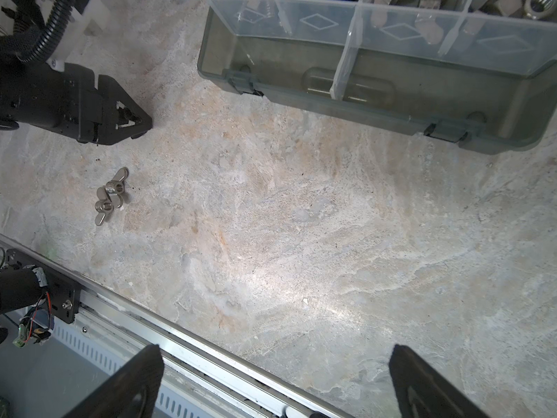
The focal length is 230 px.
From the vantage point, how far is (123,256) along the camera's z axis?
360mm

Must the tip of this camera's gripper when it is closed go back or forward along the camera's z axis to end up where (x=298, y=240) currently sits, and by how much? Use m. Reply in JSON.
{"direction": "forward", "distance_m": 0.181}

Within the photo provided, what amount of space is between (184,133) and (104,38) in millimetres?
198

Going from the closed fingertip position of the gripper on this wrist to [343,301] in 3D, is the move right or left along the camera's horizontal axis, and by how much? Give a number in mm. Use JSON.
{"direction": "right", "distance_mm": 74}

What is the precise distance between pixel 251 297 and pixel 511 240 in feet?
0.88

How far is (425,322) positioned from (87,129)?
0.40m

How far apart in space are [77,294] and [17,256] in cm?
17.3

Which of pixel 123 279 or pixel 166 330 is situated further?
pixel 123 279

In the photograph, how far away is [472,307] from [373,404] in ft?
0.46

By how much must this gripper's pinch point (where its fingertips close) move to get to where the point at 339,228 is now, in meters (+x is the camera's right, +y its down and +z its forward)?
(0.069, -0.035, 0.167)

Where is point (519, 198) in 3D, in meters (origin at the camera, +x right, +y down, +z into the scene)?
(0.211, -0.008, 0.209)

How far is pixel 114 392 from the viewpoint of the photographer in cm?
6.5

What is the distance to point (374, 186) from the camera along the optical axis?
246 millimetres

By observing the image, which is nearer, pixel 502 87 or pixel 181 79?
pixel 502 87

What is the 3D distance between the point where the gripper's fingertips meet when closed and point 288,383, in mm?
237

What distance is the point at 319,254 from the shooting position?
0.26 m

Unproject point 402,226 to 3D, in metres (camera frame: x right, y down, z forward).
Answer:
(0.125, 0.018, 0.238)

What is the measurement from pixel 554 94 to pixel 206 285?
36.5 cm

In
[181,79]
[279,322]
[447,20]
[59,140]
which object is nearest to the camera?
[447,20]

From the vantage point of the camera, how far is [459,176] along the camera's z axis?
8.78 inches

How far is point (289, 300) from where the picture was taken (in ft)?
0.90

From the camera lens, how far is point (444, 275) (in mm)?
226

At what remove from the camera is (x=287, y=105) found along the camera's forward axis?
26.6cm

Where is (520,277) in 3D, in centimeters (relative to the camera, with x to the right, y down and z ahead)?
(21.5, 5.7, 20.8)

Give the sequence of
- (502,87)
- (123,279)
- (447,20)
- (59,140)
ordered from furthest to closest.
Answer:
(59,140), (123,279), (502,87), (447,20)

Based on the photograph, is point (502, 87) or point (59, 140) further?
point (59, 140)

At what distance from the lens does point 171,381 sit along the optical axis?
1.076 ft
